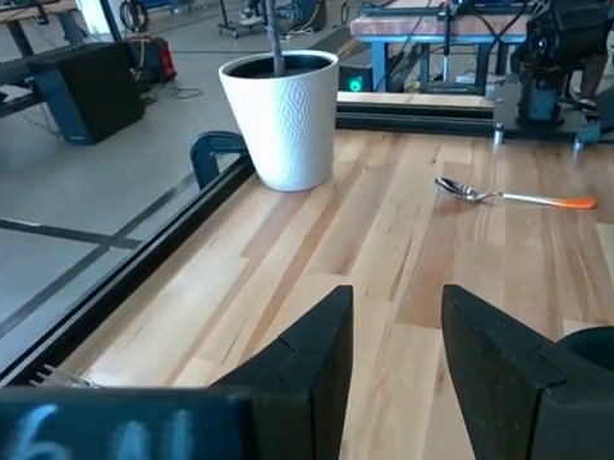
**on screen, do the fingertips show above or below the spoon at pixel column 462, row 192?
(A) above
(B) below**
B

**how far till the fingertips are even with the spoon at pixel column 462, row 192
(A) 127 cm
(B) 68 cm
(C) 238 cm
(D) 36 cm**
D

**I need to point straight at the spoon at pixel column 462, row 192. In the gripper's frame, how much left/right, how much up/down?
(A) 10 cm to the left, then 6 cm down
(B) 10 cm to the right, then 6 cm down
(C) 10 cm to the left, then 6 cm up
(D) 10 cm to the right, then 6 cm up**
B

